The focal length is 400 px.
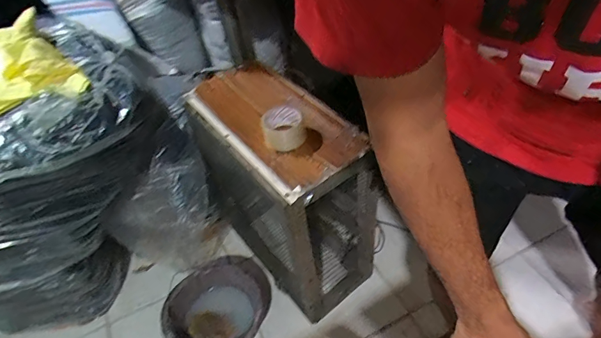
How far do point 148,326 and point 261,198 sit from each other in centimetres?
54.7

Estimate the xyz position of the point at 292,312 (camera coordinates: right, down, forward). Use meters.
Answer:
(-0.024, 0.422, 1.183)

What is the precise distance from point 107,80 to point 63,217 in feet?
1.057

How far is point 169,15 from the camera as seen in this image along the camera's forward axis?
1569mm

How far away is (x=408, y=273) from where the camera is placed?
1.221 m

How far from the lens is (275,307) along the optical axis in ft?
3.908

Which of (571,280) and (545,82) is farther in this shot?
(571,280)

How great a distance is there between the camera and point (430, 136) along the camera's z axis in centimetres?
37.2

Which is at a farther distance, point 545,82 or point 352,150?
point 352,150

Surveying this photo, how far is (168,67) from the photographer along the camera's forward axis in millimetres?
1518

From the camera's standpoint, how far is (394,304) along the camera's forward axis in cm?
117.6

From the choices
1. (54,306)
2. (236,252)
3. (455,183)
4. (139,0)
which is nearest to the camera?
(455,183)

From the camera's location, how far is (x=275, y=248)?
1342 mm

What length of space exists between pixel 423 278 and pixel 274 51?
1.068 metres

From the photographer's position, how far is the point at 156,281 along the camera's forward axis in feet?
4.295

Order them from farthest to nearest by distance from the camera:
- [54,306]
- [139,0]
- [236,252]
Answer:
[139,0], [236,252], [54,306]

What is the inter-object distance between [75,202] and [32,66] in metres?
0.302

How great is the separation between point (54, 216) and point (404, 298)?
0.942 meters

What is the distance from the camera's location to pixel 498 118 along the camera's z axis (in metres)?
0.520

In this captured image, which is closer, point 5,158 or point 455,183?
point 455,183

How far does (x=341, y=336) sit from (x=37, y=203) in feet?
2.730

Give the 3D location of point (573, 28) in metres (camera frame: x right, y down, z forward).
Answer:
(0.183, -0.094, 0.269)

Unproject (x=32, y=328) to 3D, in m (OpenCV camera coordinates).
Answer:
(-0.824, 0.490, 1.229)
